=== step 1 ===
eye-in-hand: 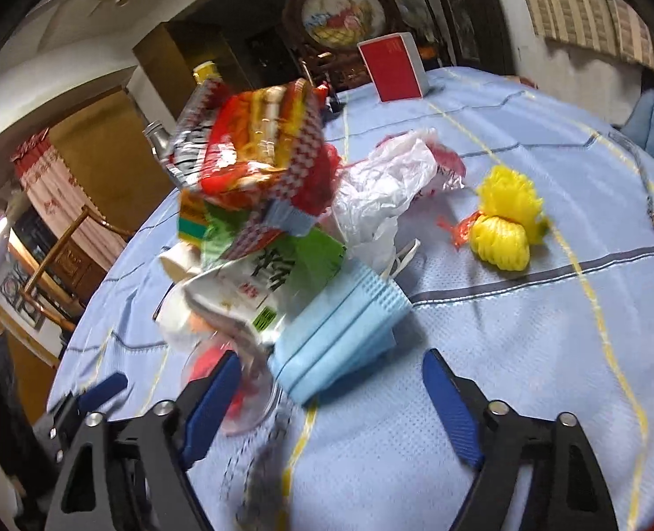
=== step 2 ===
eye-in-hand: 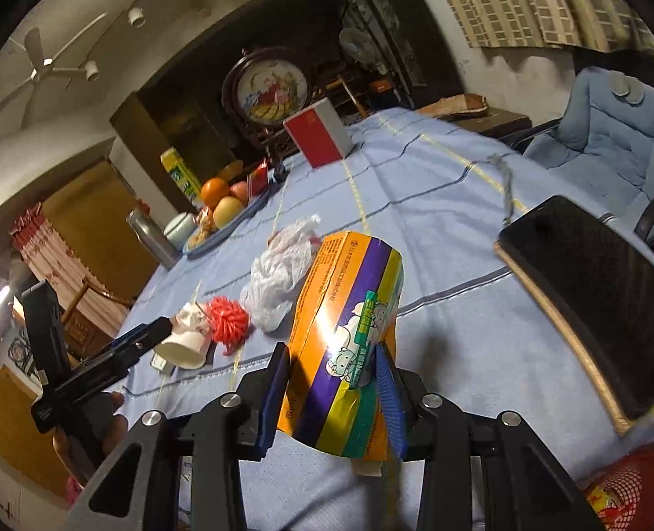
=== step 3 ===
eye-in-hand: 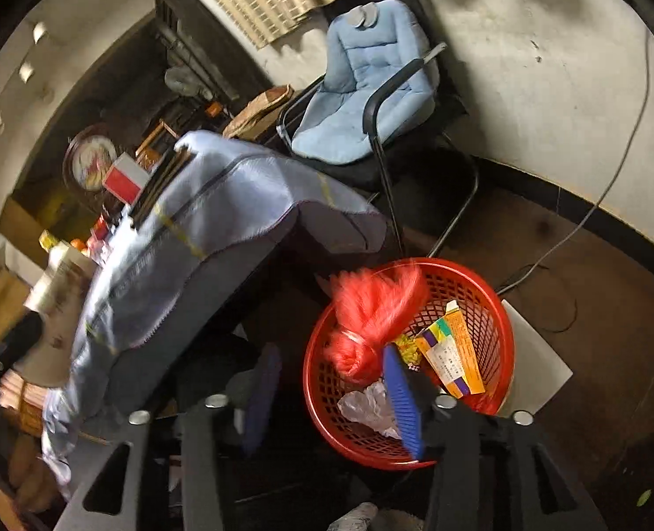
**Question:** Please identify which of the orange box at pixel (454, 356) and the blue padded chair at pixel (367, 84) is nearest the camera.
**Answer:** the orange box

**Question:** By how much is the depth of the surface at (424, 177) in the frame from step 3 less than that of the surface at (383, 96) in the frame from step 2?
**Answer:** 140.7cm

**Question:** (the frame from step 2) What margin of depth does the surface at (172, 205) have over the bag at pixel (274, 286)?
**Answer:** approximately 212.8cm

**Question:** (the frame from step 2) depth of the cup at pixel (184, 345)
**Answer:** approximately 26.5cm

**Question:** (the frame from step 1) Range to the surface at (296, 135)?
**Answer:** approximately 9.1cm

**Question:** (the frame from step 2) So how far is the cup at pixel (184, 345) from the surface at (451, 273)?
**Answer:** approximately 28.0cm

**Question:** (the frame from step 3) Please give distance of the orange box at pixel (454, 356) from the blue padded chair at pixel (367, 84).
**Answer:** approximately 93.2cm

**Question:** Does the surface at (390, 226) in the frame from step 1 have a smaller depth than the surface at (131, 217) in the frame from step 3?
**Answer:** yes

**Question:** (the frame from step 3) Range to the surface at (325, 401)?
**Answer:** approximately 25.8cm

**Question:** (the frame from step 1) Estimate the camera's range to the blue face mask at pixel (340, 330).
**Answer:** approximately 11.2cm

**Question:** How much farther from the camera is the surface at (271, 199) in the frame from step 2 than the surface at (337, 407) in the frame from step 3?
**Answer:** 36.3cm

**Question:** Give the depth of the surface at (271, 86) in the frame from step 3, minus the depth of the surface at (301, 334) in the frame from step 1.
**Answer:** 153.1cm

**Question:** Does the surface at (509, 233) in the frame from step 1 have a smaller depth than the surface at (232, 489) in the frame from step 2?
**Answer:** no

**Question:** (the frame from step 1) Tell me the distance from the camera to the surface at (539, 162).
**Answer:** approximately 18.0cm

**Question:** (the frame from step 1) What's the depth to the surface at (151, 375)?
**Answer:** approximately 18.6cm

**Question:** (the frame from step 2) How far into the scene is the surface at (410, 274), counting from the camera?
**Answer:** approximately 22.2cm

